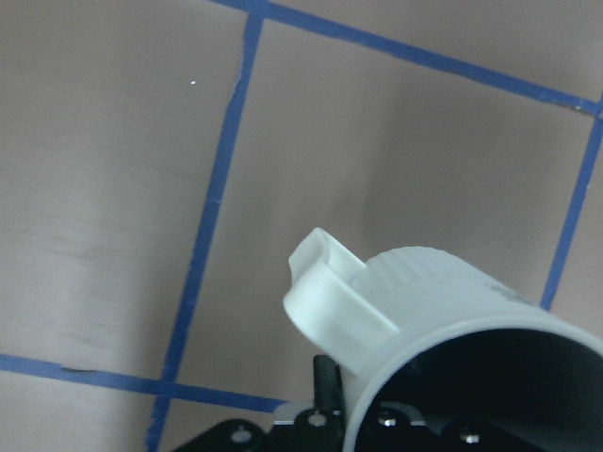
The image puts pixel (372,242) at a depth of 287 mm.
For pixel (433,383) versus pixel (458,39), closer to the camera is pixel (433,383).
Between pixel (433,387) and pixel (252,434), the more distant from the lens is pixel (433,387).
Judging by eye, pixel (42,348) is 264 mm from the camera.
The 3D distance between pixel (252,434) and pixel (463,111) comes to 250 mm.
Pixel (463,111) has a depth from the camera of 287 mm.
